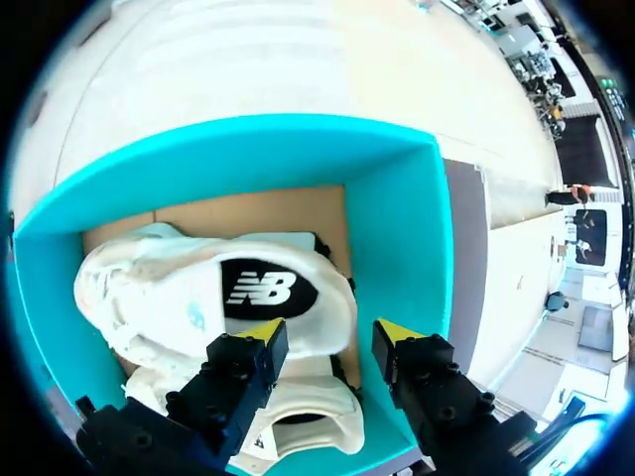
Query: Can you tell how far point (242, 349) is from the camera? A rough figure will do.
Result: 75 mm
Query: Can you tell how far point (495, 354) is from the camera? A rough figure will do.
Result: 1988 mm
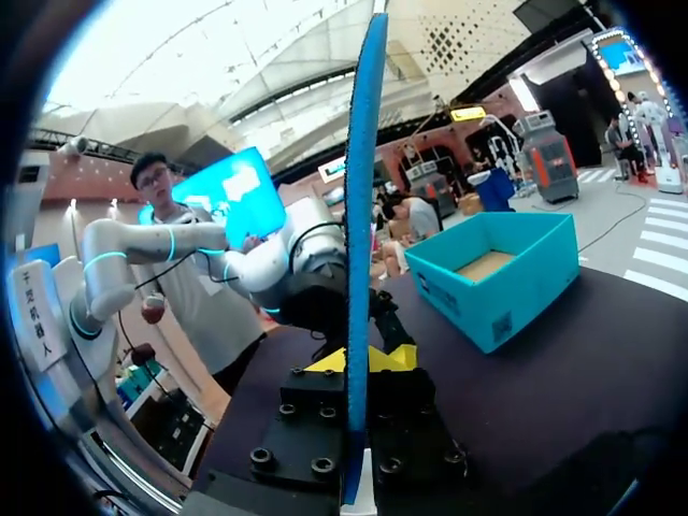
Query: Can you tell how far point (506, 138) is from the camera? A rough figure will do.
Result: 3729 mm
Query: Can you tell how far point (321, 82) is from the camera? A rough figure will do.
Result: 4387 mm
